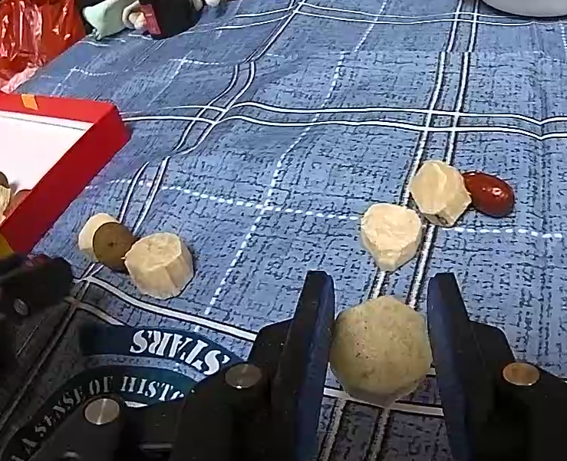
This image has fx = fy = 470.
Comparing the spot at pixel (416, 427) with the loose date at (489, 193), the nearer to the camera is the spot at pixel (416, 427).
distance from the loose date at (489, 193) to the spot at pixel (475, 192) is roughly 0.6cm
The spot at pixel (196, 289) and the spot at pixel (397, 459) are 11.6cm apart.
Looking through the camera, the spot at pixel (397, 459) is about 14.0cm away.
Between the spot at pixel (297, 233) and the spot at pixel (127, 103), the more distant from the lens is the spot at pixel (127, 103).
Ranking the spot at pixel (278, 339) and the spot at pixel (475, 192) by depth, the farther comes out as the spot at pixel (475, 192).
Along the camera's viewing axis, the spot at pixel (196, 289) is 21.5cm out.
